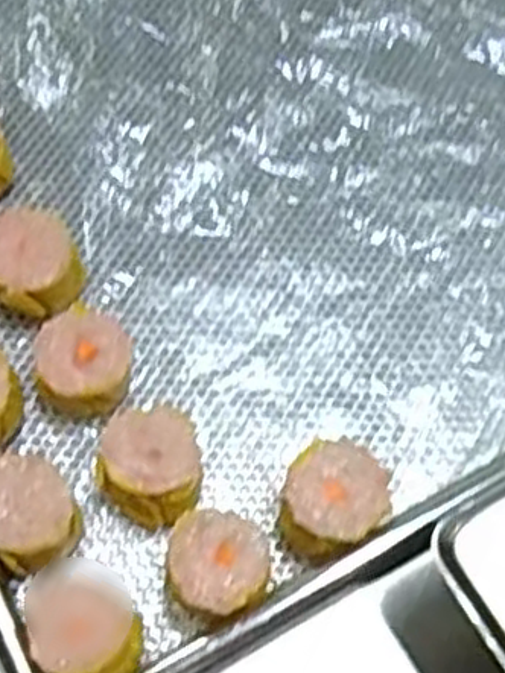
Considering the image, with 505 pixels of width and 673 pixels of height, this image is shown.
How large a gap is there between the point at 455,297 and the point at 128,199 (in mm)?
142

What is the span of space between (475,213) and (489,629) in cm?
19.2

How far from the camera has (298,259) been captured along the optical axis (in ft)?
1.397

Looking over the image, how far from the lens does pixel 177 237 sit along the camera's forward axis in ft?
1.402

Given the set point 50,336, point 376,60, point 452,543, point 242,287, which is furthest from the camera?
point 376,60

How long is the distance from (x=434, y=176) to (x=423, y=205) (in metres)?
0.015

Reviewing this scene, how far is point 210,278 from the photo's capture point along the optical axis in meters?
0.420

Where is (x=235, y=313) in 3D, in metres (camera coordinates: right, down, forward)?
(-0.007, -0.009, 0.415)

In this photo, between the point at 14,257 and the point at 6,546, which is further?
the point at 14,257

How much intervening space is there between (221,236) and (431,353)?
0.099 m

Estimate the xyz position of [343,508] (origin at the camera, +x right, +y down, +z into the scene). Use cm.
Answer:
(3.1, 5.8, 34.6)

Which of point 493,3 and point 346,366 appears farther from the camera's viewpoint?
point 493,3

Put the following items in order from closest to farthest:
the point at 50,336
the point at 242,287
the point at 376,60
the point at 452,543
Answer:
the point at 452,543 < the point at 50,336 < the point at 242,287 < the point at 376,60

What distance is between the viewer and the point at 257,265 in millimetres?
424

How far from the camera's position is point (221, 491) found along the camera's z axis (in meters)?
0.381

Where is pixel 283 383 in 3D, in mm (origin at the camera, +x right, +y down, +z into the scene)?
(12, 19, 403)

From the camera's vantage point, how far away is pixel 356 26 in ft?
1.556

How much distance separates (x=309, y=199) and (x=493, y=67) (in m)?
0.110

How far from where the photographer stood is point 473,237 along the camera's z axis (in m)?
0.429

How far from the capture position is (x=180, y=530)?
1.122 feet

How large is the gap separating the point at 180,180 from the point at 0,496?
16.1 centimetres

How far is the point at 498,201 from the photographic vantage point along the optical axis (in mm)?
438

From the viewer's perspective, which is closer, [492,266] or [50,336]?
[50,336]
